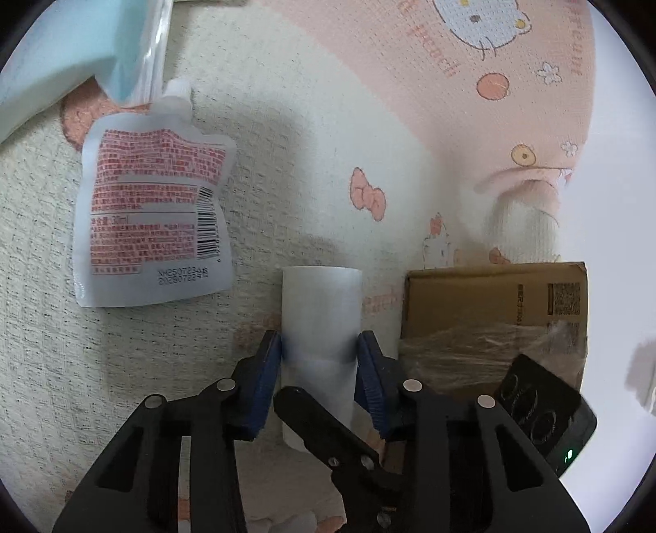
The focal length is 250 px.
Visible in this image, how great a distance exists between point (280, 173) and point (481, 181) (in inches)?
19.47

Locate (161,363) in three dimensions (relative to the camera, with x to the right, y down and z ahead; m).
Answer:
(-0.069, 0.038, 0.086)

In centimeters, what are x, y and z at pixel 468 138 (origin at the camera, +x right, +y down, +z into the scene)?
(25.4, -23.8, 34.3)

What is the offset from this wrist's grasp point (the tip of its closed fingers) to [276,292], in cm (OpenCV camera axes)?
(-2.5, -2.5, 0.3)

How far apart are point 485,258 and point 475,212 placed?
0.10m

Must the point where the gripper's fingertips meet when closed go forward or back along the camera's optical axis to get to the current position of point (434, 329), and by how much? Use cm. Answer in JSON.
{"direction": "forward", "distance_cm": 9.2}

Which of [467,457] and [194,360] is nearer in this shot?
[467,457]

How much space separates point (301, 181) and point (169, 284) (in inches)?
3.82

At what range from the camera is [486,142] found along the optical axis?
0.35m

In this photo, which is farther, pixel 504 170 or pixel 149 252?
pixel 504 170

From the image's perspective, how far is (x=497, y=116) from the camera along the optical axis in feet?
0.96

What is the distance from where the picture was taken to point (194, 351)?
9.8 cm

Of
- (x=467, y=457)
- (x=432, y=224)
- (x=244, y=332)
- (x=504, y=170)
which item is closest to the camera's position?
(x=467, y=457)

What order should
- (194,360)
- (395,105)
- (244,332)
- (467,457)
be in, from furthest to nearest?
1. (395,105)
2. (244,332)
3. (194,360)
4. (467,457)

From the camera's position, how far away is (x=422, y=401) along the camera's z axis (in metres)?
0.07

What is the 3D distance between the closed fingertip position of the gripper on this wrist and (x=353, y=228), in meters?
0.09

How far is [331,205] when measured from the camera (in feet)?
0.54

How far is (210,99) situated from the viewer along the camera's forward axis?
0.10 m

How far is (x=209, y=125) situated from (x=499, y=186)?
0.56 metres

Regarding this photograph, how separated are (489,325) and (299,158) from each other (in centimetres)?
20.4

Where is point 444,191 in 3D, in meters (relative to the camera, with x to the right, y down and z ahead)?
(0.203, -0.139, 0.373)

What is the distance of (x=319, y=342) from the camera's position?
0.11m

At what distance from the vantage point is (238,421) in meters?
0.06

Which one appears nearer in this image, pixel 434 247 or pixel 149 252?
pixel 149 252

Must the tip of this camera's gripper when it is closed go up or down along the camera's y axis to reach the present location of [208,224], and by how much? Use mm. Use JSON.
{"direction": "up", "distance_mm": 55}

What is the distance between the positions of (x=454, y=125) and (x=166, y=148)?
41.1 cm

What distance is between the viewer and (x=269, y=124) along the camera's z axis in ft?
0.41
